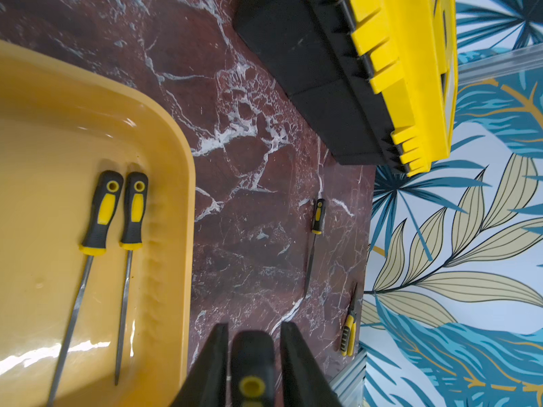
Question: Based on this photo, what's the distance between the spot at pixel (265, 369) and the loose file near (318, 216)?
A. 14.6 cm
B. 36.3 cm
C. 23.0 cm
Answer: B.

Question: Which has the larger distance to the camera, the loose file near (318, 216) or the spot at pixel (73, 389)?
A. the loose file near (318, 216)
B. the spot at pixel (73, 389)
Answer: A.

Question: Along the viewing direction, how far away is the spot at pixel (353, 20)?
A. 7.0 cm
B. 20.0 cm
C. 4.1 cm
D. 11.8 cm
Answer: B.

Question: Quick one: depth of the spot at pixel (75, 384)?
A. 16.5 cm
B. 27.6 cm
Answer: A.

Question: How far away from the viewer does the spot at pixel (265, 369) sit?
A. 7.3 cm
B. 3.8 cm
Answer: A.

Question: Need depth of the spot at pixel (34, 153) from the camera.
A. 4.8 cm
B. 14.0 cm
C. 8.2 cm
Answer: B.

